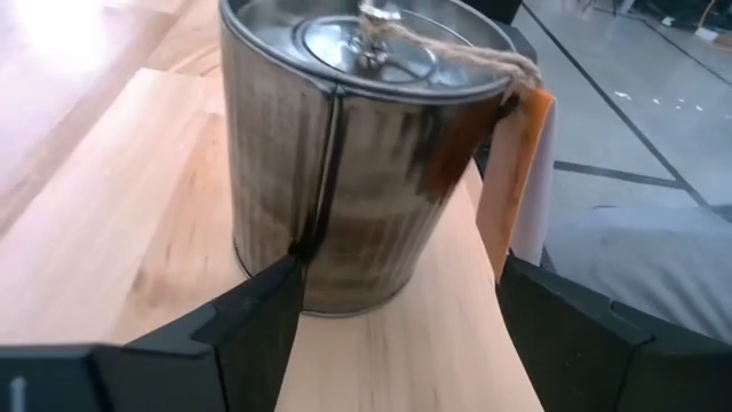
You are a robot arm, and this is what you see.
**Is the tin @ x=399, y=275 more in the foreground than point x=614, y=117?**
yep

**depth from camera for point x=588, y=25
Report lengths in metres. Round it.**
approx. 3.43 m

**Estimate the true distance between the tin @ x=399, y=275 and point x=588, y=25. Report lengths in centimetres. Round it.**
approx. 425 cm

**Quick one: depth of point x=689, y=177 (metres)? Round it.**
approx. 1.96 m

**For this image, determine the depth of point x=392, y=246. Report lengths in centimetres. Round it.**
approx. 11 cm

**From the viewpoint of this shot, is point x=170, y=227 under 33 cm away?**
yep

